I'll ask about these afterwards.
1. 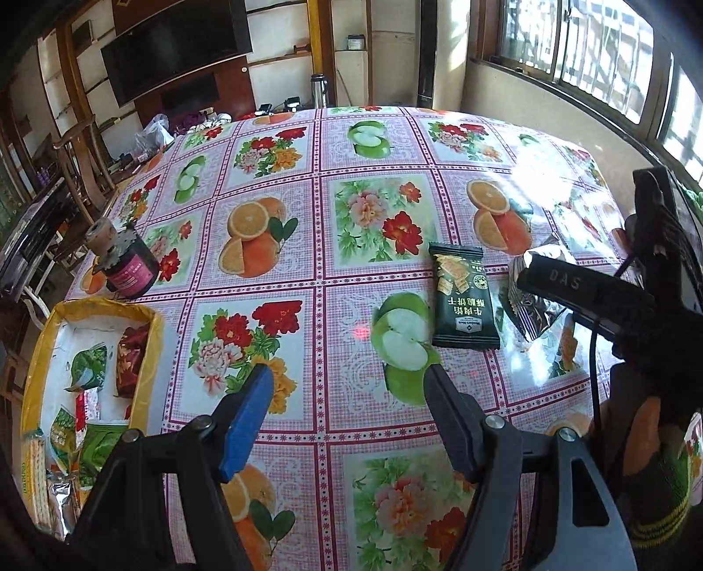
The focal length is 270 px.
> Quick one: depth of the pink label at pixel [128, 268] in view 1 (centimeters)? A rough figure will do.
20
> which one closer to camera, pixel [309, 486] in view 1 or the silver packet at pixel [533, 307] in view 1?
pixel [309, 486] in view 1
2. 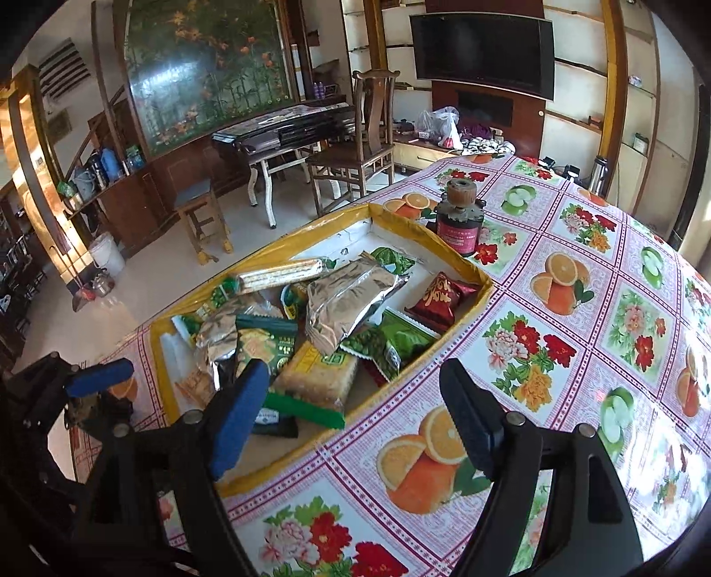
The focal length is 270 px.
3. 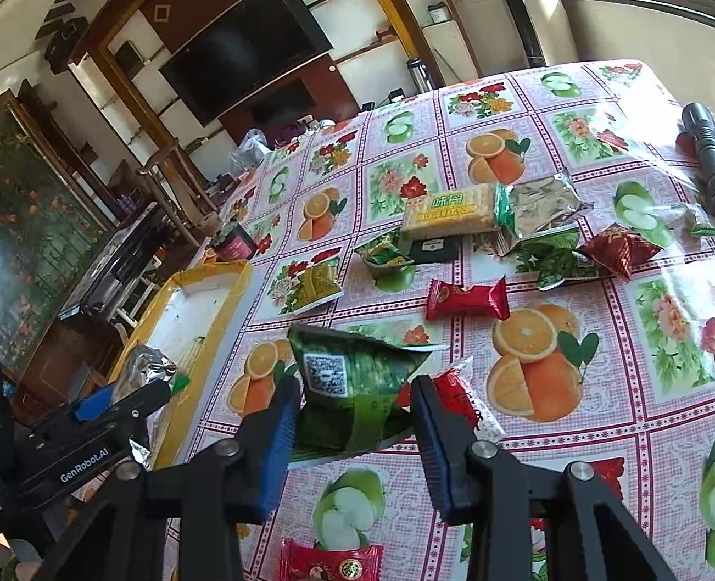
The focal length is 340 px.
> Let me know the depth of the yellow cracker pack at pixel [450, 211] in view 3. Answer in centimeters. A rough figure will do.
29
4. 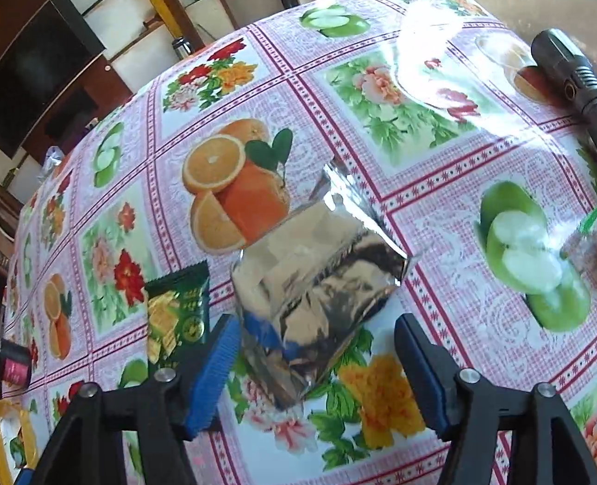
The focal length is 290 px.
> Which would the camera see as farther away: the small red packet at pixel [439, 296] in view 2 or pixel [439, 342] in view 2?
small red packet at pixel [439, 296] in view 2
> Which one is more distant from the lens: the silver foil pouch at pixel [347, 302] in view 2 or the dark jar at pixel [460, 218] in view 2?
dark jar
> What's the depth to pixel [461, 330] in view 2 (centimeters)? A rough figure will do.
24
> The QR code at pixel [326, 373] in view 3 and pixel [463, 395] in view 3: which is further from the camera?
pixel [463, 395] in view 3
